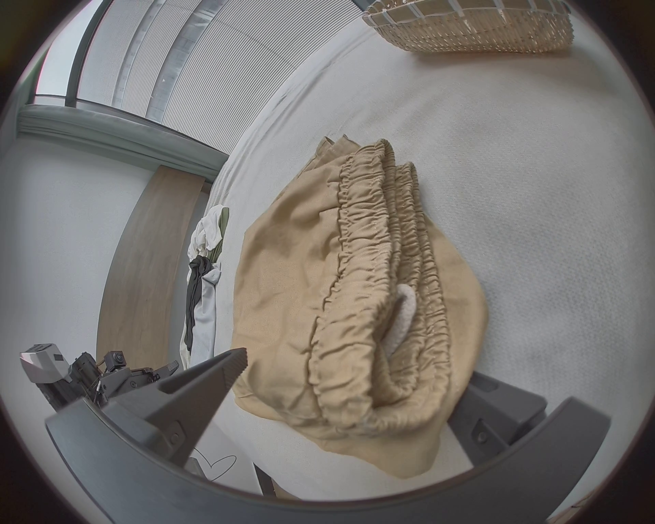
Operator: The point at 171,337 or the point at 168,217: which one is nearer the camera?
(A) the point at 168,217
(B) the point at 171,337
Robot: (B) the point at 171,337
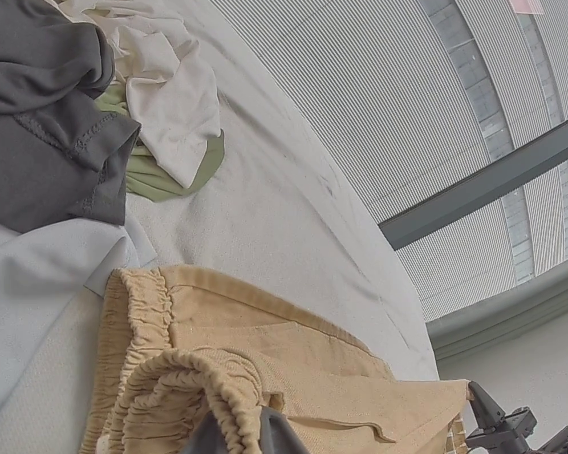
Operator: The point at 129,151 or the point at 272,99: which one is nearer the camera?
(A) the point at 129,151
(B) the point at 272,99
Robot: (A) the point at 129,151
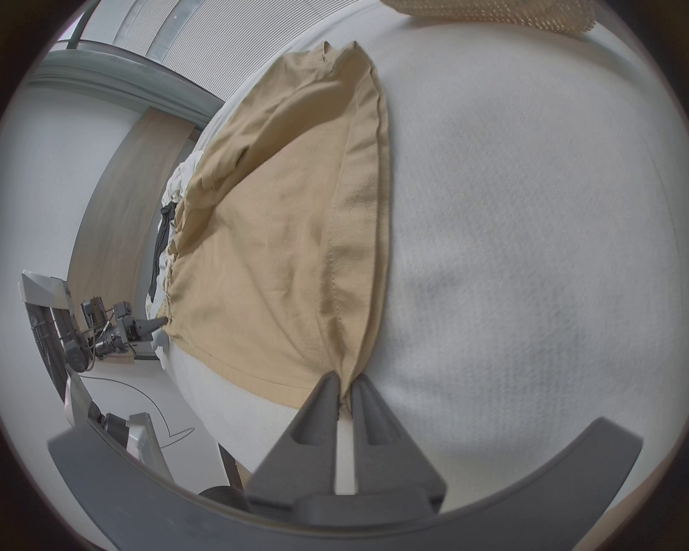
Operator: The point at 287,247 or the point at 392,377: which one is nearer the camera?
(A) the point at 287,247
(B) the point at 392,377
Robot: (B) the point at 392,377
